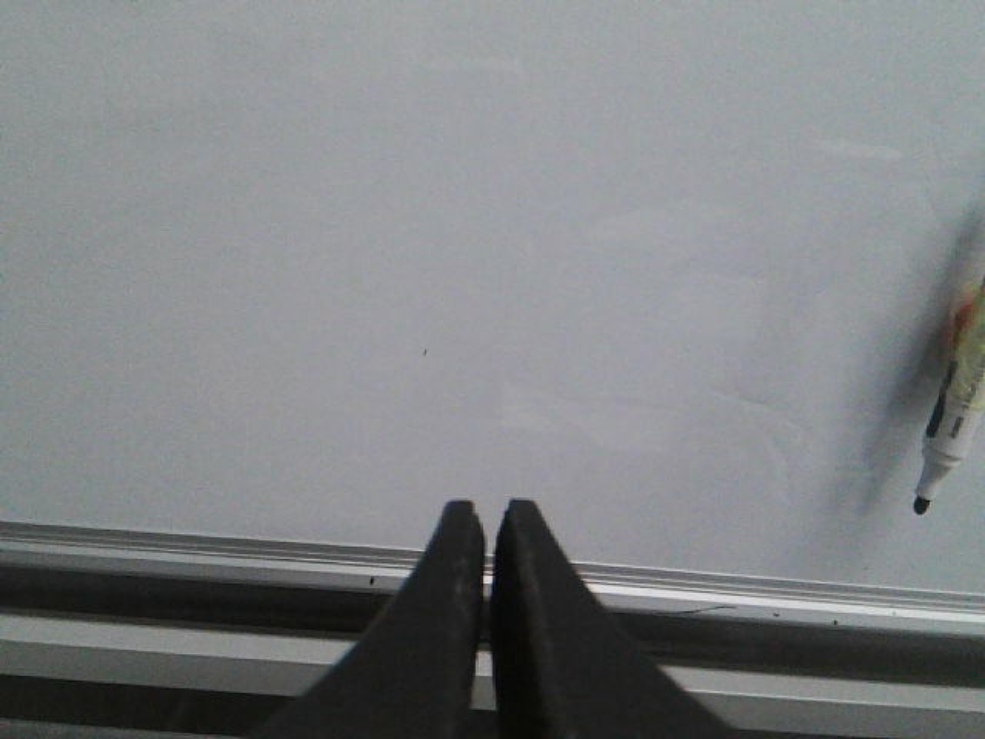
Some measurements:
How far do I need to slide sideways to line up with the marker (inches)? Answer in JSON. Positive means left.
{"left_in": -6.4}
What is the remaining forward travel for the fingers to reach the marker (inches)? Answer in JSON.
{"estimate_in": 5.4}
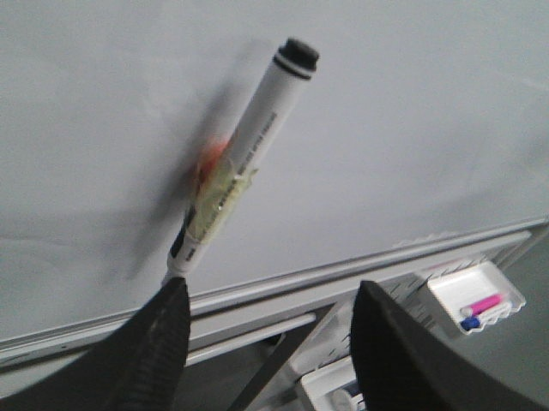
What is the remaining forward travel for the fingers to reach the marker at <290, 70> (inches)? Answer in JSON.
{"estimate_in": 2.0}
